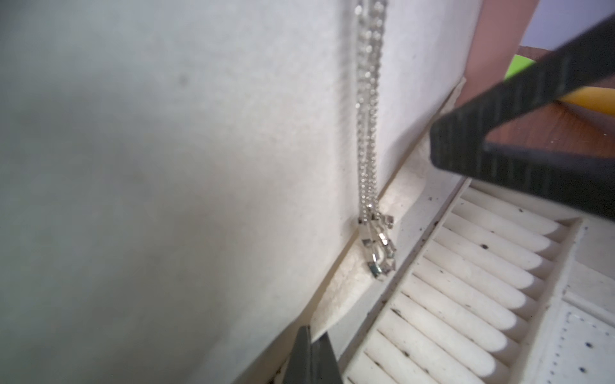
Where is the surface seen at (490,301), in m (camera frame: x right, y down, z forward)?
(0.146, 0.071, 0.171)

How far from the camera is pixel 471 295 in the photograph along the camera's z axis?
0.575 feet

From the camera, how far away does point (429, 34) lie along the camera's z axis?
0.263 feet

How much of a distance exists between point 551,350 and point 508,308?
3.0 centimetres

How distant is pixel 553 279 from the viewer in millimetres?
168

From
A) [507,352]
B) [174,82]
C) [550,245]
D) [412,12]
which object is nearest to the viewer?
[174,82]

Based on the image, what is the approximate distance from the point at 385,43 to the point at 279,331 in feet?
0.348

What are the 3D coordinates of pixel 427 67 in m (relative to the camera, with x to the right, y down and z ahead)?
(0.051, -0.055, 0.091)

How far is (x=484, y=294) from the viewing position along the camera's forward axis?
175mm

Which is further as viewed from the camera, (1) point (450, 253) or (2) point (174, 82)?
(1) point (450, 253)

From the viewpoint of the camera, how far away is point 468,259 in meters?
0.189

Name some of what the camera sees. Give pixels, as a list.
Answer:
- fine silvery jewelry chain [368, 132]

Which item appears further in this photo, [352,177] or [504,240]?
[504,240]

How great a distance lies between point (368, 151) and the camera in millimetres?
72

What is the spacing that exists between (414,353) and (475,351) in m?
0.043

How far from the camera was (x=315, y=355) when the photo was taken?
0.074m

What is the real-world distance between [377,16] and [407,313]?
7.42 inches

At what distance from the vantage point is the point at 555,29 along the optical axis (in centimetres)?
34.0
